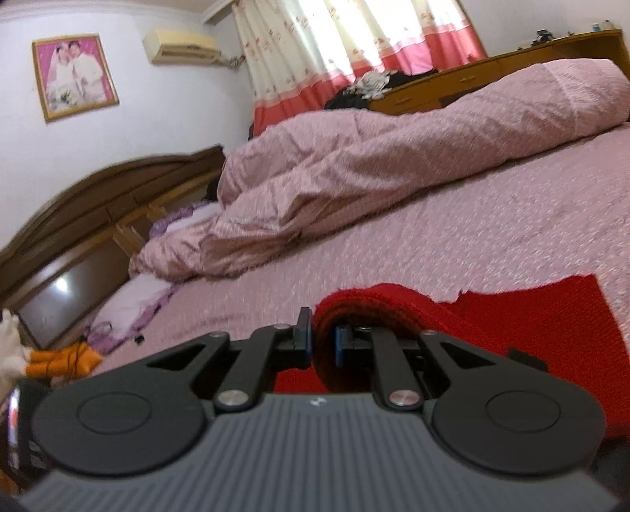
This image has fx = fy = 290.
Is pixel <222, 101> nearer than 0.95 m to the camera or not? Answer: nope
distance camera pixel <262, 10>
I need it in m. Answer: 2.21 m
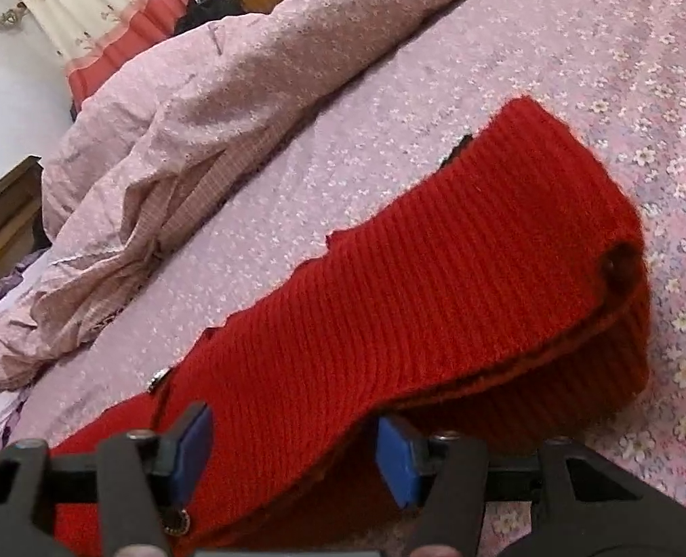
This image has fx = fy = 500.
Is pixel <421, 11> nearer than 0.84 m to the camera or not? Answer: yep
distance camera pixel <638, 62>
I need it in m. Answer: 0.25 m
